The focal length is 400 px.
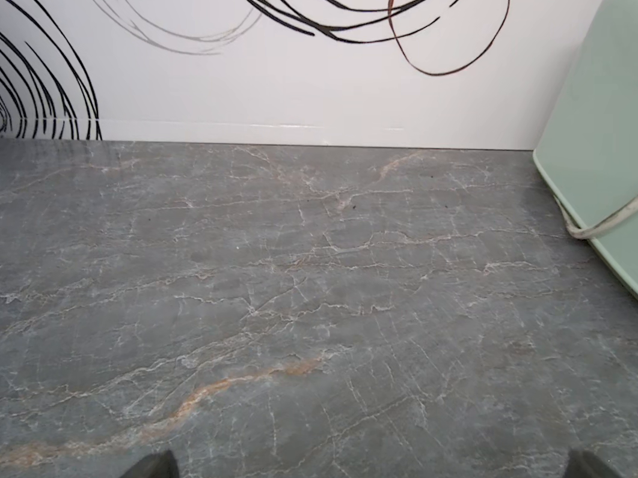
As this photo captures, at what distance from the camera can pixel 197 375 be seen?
24.8 centimetres

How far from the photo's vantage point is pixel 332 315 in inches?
10.78

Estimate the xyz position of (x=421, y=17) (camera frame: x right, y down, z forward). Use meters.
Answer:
(0.107, -0.214, 0.410)

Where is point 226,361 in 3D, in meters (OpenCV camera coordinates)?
(-0.054, 0.070, 0.254)

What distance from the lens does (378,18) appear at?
16.46 inches

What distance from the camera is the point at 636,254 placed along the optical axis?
0.24 metres

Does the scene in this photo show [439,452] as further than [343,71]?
No

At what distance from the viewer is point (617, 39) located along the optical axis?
268 millimetres

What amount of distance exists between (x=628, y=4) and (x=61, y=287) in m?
0.45

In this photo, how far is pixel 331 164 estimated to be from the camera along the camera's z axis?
0.43m

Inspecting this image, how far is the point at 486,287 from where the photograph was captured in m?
0.28

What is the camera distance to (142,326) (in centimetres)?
27.8

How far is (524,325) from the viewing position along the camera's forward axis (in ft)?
0.83

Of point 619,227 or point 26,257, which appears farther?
point 26,257

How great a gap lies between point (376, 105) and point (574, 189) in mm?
240

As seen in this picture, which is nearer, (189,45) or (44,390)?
(44,390)

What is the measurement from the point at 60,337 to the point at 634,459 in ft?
1.11

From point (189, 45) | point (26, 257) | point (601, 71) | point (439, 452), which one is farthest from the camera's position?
point (189, 45)

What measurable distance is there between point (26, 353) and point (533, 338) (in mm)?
315

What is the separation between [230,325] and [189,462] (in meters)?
0.08

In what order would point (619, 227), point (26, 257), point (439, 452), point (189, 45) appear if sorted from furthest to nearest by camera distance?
point (189, 45) > point (26, 257) > point (619, 227) > point (439, 452)

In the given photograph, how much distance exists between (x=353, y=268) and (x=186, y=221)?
6.07 inches

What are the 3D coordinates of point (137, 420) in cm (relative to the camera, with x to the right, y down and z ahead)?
(-9.5, 9.1, 23.0)
